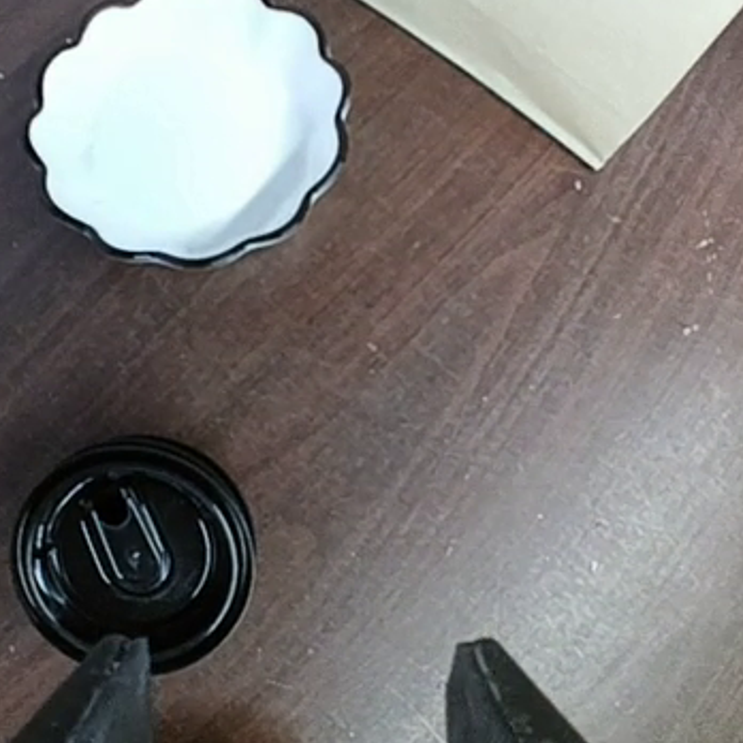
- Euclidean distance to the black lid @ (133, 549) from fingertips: 18.3 cm
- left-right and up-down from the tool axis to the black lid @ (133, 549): left 6.3 cm and down 10.7 cm
